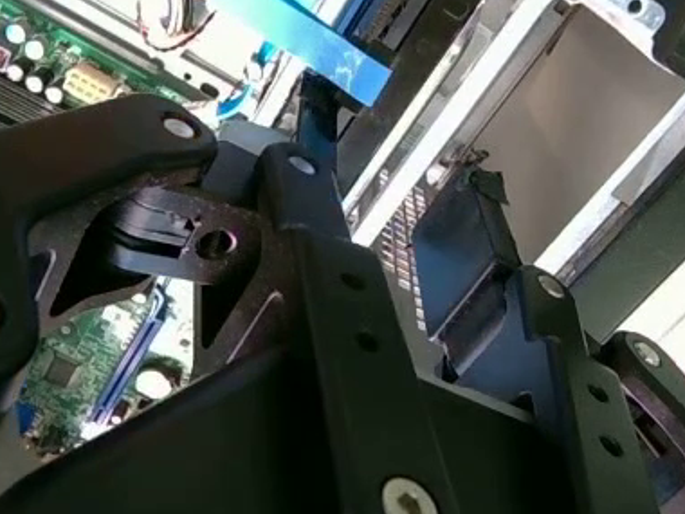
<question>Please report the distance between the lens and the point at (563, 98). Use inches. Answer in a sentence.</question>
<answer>The estimated depth of the point at (563, 98) from the camera is 10.3 in.</answer>
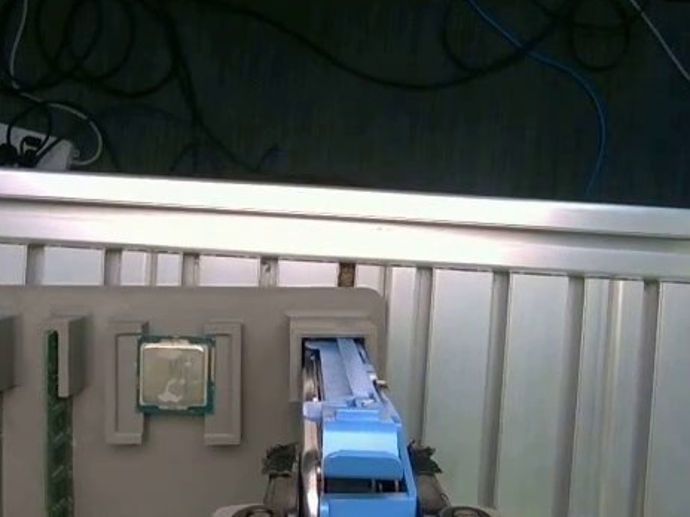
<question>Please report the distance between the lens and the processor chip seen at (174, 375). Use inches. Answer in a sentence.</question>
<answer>The estimated depth of the processor chip seen at (174, 375) from the camera is 10.8 in.</answer>
